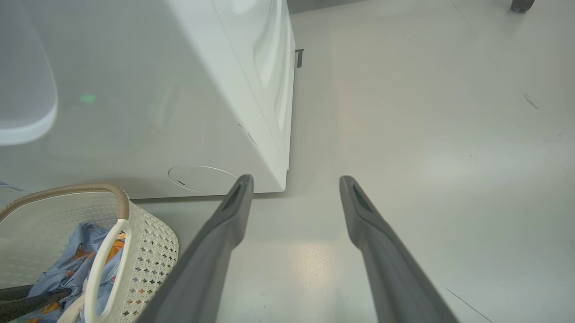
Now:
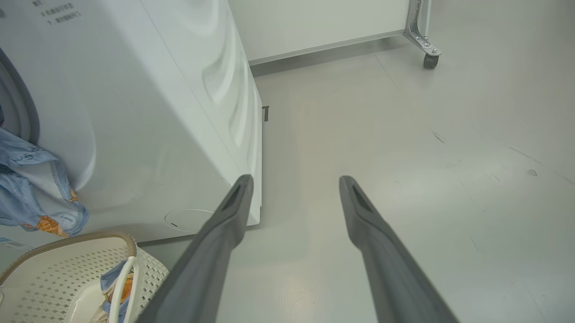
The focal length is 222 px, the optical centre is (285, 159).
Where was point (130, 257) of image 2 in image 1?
[119, 220]
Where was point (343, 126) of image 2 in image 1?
[399, 79]
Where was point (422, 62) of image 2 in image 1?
[511, 3]
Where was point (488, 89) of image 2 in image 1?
out of view
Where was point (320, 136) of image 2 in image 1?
[367, 89]
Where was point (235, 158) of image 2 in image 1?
[259, 103]
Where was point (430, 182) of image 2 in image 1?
[516, 161]
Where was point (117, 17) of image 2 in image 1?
out of view
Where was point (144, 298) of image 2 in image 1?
[139, 269]
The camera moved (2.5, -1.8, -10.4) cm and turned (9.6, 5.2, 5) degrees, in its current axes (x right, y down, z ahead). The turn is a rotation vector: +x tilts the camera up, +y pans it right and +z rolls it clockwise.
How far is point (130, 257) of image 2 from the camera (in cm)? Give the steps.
Match in image 1: (119, 220)
Lens distortion: small
Without the rotation = (119, 220) rotated by (-9.6, -5.2, -5) degrees = (80, 287)
Shift in x = 80 − 130 = -50 px
Pixels from centre = 80 − 285 = -205 px
Depth = (focal length × move right − pixels from centre × move ahead) ÷ shift = (222 × 2.5 − (-205) × (-10.4)) ÷ (-50) = (555 − 2132) ÷ (-50) = -1577 ÷ (-50) = 31.5 cm
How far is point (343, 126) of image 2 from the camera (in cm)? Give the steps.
Match in image 1: (399, 79)
Lens distortion: small
Without the rotation = (399, 79) rotated by (-9.6, -5.2, -5) degrees = (365, 113)
Shift in x = 365 − 343 = 22 px
Pixels from centre = 365 − 285 = 80 px
Depth = (focal length × move right − pixels from centre × move ahead) ÷ shift = (222 × 2.5 − 80 × (-10.4)) ÷ 22 = (555 − (-832)) ÷ 22 = 1387 ÷ 22 = 63.0 cm
